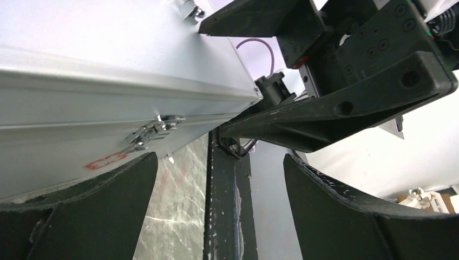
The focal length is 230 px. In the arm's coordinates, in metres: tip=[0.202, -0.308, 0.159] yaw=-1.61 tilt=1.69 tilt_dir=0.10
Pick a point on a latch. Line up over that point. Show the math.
Latch: pixel (153, 132)
Going straight down, the gripper lands at: (98, 230)
Gap right in the picture ≈ -0.034 m (measured parallel to the ground, though from here the point appears right of the landing spot)
Gap up in the picture ≈ 0.020 m
Picture right, in the arm's axes = (cos(yaw), sin(yaw)) = (cos(-1.61), sin(-1.61)) = (-0.039, -0.999)
Picture up, in the arm's axes = (-sin(yaw), cos(yaw)) = (0.999, -0.039)
Move = gap right × picture right + gap up × picture up = -0.034 × (-0.039, -0.999) + 0.020 × (0.999, -0.039) = (0.021, 0.033) m
Goal = tip + move = (0.202, -0.308) + (0.021, 0.033) = (0.223, -0.275) m
Distance to move = √(0.021² + 0.033²) = 0.039 m
Lined up to begin with (within 0.02 m)? 0.039 ≥ 0.02, so no
